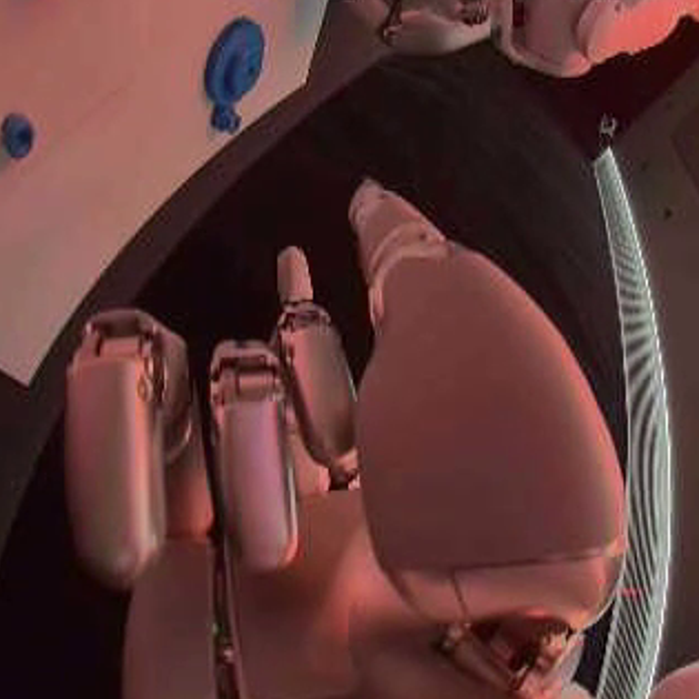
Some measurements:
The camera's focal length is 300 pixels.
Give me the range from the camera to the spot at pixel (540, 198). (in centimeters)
116.3 centimeters.

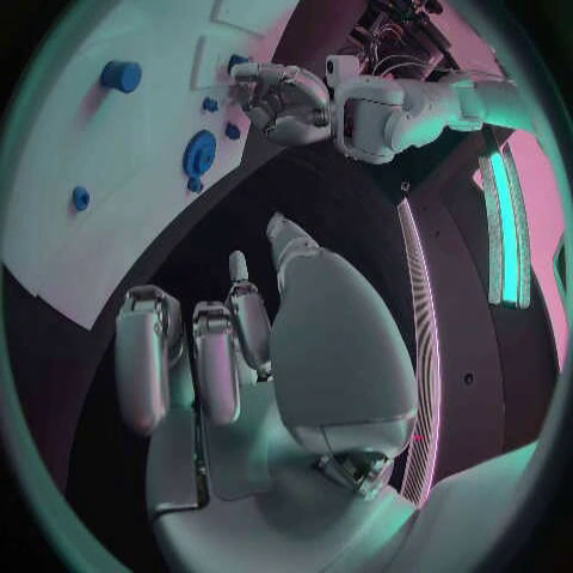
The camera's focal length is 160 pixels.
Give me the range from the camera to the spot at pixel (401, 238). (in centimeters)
160.4 centimeters.

